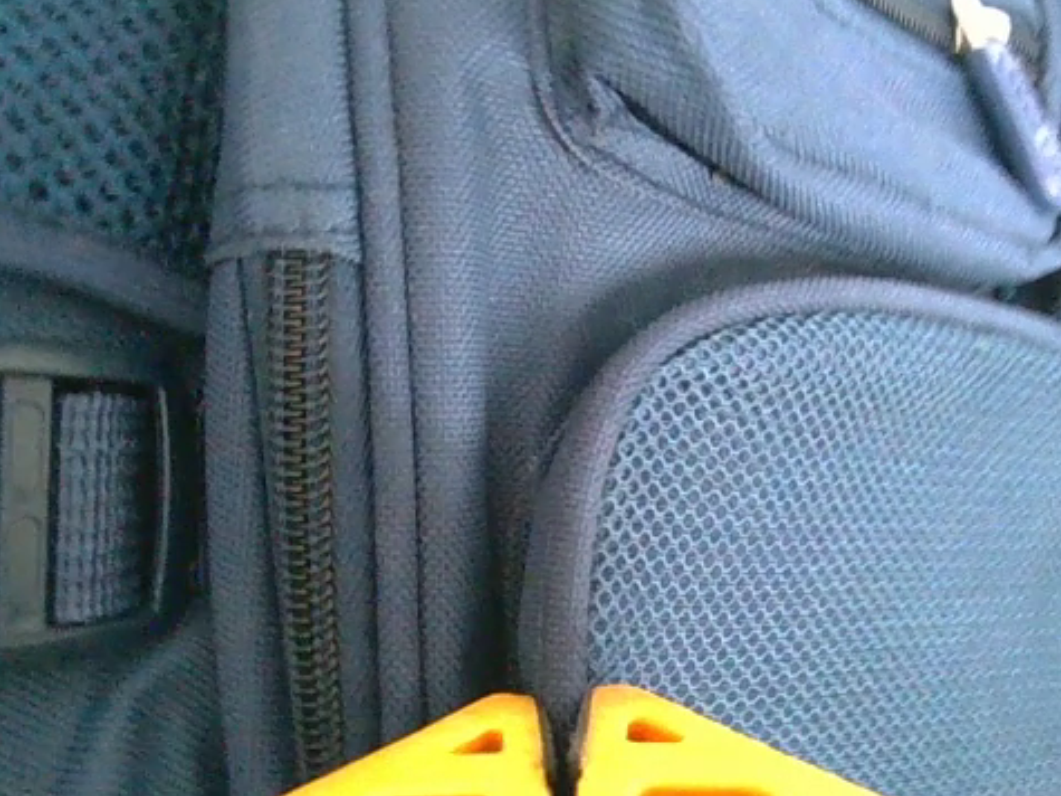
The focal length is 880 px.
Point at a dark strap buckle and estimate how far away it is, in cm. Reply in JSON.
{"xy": [16, 515], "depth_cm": 9.3}
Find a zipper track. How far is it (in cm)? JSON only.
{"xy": [300, 276], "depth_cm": 9.2}
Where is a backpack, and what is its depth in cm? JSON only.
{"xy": [597, 296], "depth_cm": 10.9}
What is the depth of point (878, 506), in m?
0.120
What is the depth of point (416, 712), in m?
0.096
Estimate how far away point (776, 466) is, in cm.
11.0
